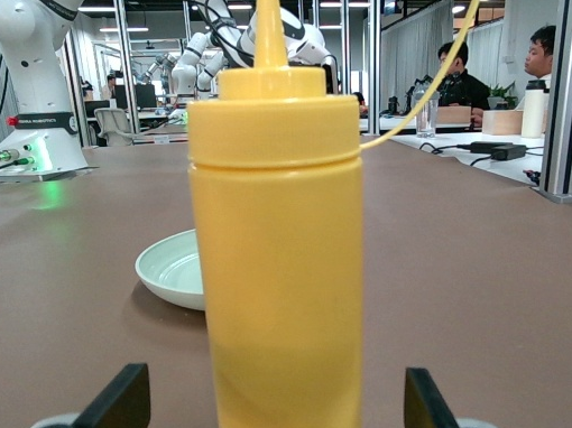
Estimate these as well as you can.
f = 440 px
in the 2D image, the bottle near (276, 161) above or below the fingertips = Above.
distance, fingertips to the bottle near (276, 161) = 0.084 metres.
